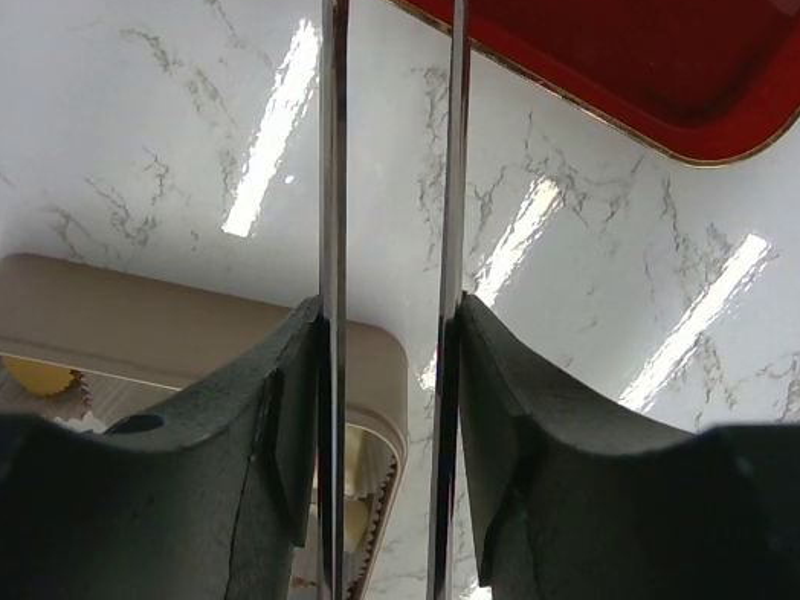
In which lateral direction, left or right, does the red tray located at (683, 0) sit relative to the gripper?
Right for the red tray.
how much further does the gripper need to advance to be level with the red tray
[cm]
I'd say 10.7cm.
